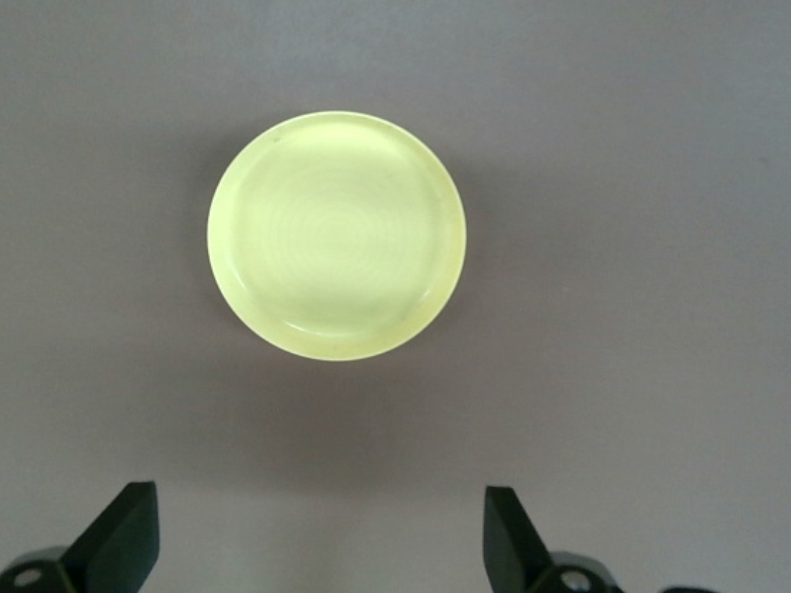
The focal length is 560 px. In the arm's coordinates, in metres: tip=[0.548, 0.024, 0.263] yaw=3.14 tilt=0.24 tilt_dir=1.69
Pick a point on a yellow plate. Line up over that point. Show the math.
Yellow plate: pixel (338, 234)
Going straight down, the gripper lands at: (333, 251)
Gap right in the picture ≈ 0.004 m
Gap up in the picture ≈ 0.013 m
Picture right, in the arm's axes = (cos(yaw), sin(yaw)) = (cos(3.14), sin(3.14)) = (-1.000, 0.002)
Picture up, in the arm's axes = (-sin(yaw), cos(yaw)) = (-0.002, -1.000)
Move = gap right × picture right + gap up × picture up = 0.004 × (-1.000, 0.002) + 0.013 × (-0.002, -1.000) = (-0.004, -0.013) m
Goal = tip + move = (0.548, 0.024) + (-0.004, -0.013) = (0.544, 0.011) m
Length of the move = √((-0.004)² + (-0.013)²) = 0.014 m
Already lined up (within 0.02 m)? 0.014 < 0.02, so yes
